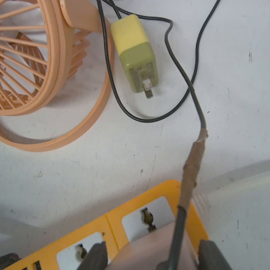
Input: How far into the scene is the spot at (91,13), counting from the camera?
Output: 13.8 centimetres
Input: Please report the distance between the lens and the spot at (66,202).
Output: 17.1 centimetres
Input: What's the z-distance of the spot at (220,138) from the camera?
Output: 16.9 centimetres
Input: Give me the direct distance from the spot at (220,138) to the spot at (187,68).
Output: 6.9 centimetres
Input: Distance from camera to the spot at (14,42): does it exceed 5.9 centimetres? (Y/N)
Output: Y
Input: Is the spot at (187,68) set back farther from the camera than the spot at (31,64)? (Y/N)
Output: Y
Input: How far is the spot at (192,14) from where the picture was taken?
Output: 20.4 centimetres
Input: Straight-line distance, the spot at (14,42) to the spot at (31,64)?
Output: 1.8 centimetres
